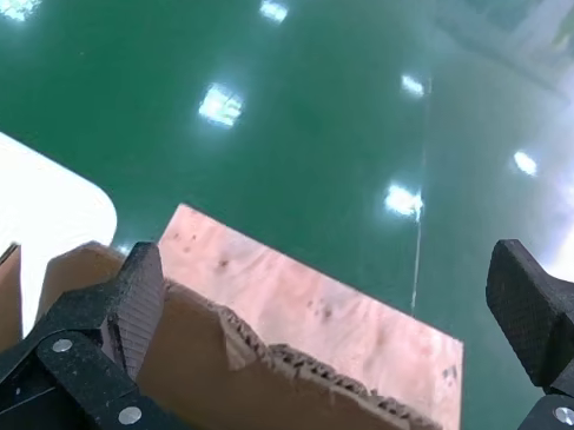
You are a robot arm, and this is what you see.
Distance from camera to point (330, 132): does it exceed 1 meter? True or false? False.
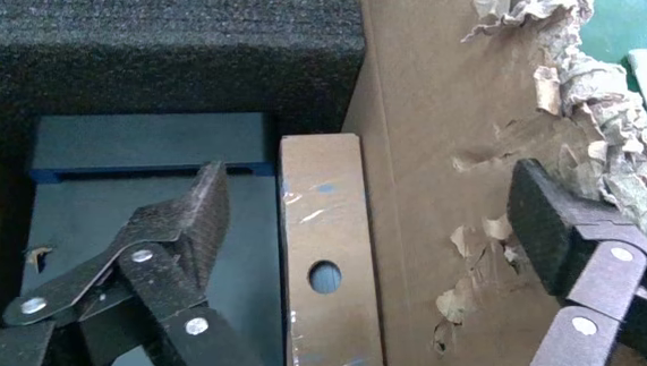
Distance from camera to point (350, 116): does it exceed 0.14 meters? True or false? True.
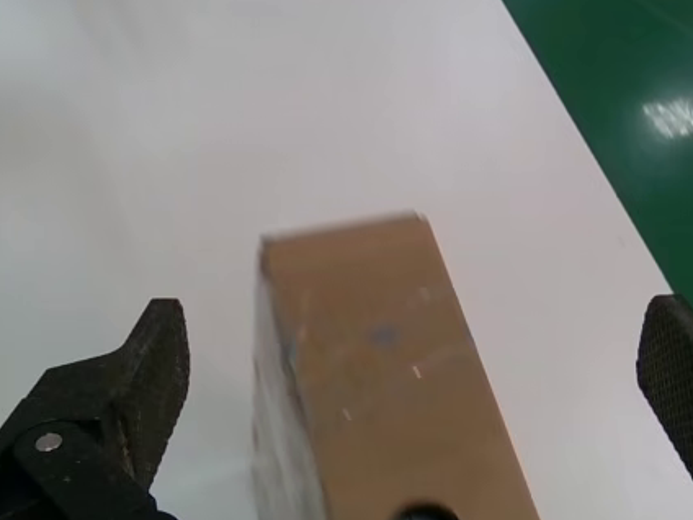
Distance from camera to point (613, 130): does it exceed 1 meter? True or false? False.
